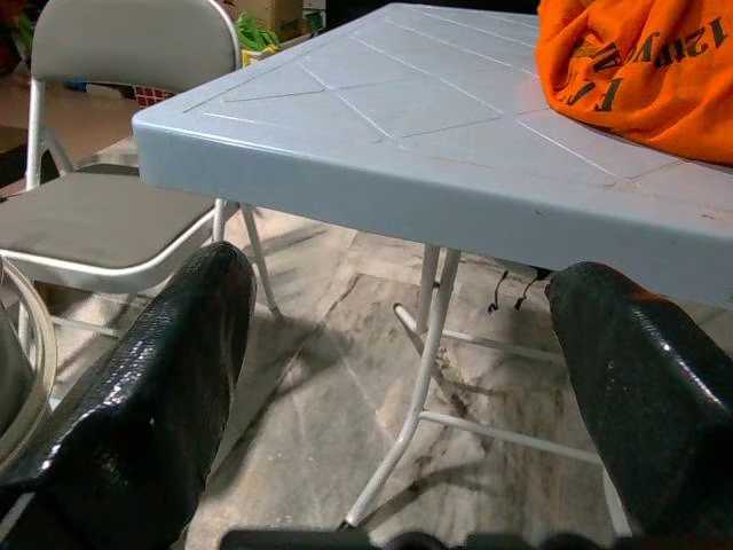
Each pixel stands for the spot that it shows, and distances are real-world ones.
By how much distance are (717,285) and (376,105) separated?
25.2 cm

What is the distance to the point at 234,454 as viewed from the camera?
91.6 cm

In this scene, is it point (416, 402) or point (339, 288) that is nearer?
point (416, 402)

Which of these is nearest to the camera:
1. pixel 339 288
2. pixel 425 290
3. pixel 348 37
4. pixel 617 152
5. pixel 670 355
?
pixel 670 355

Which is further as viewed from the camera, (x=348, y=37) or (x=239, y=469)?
(x=239, y=469)

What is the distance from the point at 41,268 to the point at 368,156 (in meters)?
0.68

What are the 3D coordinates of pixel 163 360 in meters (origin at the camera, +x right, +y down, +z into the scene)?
(-0.027, 0.012, 0.062)

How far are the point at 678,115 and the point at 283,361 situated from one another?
0.94 m

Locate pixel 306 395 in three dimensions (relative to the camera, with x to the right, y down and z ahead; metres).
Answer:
(-0.128, 0.271, 1.019)

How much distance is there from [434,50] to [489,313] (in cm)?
83.0

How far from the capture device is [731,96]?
0.922ft

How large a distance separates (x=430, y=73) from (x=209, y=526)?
0.81 metres

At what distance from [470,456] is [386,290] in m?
0.50

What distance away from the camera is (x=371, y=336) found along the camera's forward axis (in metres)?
1.16

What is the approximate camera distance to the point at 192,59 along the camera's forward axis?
0.83 metres

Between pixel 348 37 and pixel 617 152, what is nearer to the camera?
pixel 617 152

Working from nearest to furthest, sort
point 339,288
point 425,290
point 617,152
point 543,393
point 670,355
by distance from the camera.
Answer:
point 670,355
point 617,152
point 425,290
point 543,393
point 339,288

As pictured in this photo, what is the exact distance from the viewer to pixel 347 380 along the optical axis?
1.05 m

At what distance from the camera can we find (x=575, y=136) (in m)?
0.32

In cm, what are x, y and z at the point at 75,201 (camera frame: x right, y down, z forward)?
(-55.8, -13.7, 89.2)

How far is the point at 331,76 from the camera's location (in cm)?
43.0

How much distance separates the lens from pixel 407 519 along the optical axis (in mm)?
832

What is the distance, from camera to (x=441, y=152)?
0.29m
